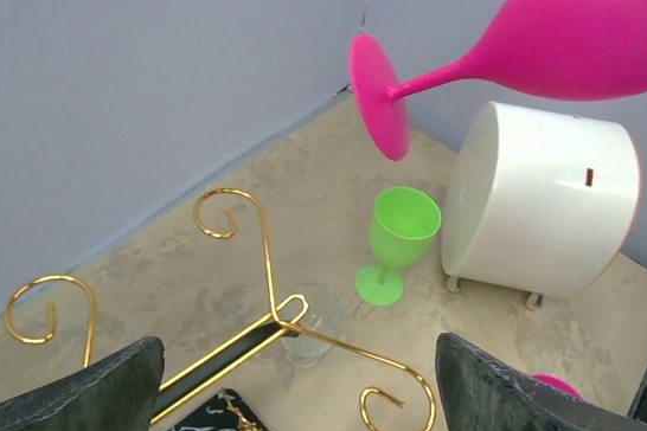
Question: If the white cylinder at <543, 199> is struck on the side facing away from the green goblet, which way does it get knocked from the camera's view, left or right?
Answer: left

Question: Suppose the green goblet was accidentally set down in the white cylinder at <543, 199>'s spot. To return it, should it go left or right in this view?
Answer: left

